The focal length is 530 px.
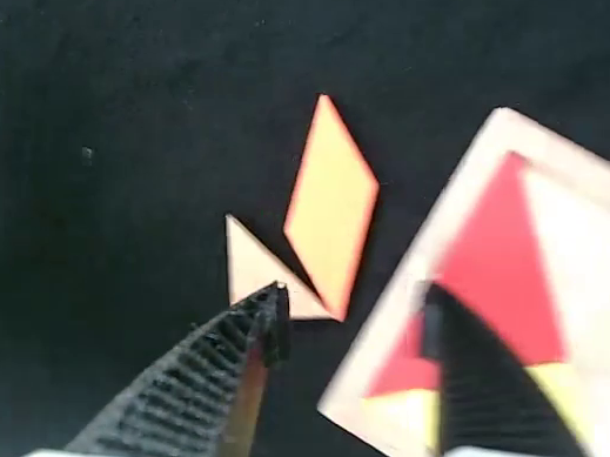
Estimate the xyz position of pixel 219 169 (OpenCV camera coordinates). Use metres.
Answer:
(-0.032, -0.022, 0.197)

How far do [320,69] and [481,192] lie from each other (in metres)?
0.071

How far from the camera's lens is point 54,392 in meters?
0.213

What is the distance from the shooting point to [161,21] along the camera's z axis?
0.198 metres

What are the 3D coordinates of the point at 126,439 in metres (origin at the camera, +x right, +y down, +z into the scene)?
(-0.028, 0.033, 0.084)

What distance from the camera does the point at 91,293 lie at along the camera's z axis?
0.208 m

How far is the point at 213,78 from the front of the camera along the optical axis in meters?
0.196

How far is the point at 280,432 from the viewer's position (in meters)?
0.202

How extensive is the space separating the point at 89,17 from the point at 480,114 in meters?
0.146

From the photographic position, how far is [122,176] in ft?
0.666

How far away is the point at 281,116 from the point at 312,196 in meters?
0.031

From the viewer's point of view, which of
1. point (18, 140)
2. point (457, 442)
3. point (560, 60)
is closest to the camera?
point (457, 442)

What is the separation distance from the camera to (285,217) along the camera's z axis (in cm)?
19.5

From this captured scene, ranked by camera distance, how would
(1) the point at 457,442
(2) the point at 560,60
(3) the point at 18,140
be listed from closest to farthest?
(1) the point at 457,442
(2) the point at 560,60
(3) the point at 18,140

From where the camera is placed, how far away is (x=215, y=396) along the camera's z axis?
0.093 meters

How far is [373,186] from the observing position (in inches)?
7.48

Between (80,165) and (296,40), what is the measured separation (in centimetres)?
9.3

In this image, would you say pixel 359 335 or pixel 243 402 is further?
pixel 359 335

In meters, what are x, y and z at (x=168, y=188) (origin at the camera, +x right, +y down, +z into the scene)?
(-0.051, -0.015, 0.201)

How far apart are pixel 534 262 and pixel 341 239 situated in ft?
0.222

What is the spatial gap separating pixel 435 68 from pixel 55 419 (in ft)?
0.642

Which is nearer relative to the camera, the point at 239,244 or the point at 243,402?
the point at 243,402

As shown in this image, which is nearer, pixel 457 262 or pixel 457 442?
pixel 457 442
